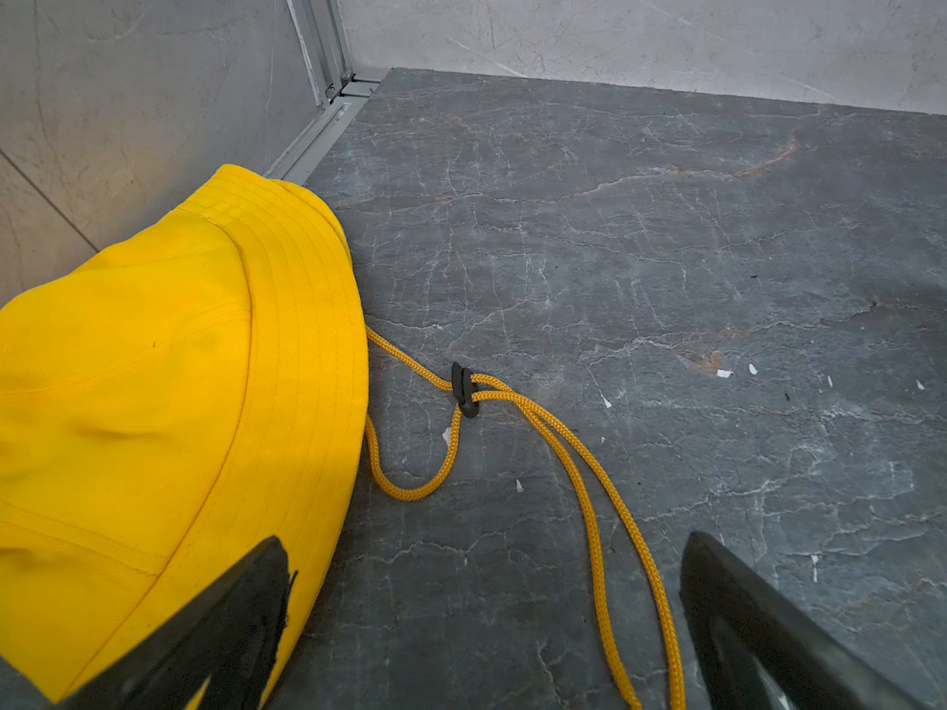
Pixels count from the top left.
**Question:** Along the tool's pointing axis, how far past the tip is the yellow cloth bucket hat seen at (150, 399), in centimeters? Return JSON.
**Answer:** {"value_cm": 6.9}

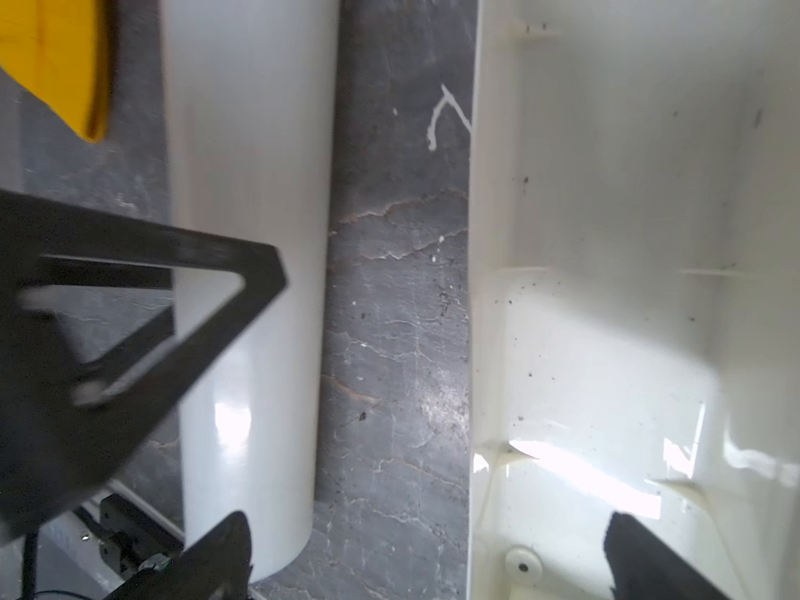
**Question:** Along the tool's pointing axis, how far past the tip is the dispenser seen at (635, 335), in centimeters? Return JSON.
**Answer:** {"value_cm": 6.8}

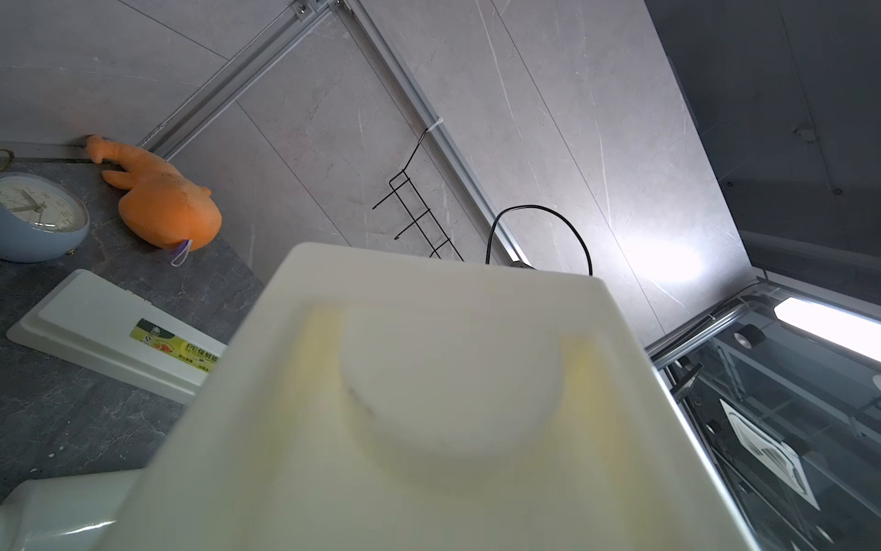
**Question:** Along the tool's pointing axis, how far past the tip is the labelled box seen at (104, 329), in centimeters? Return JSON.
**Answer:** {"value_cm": 21.0}

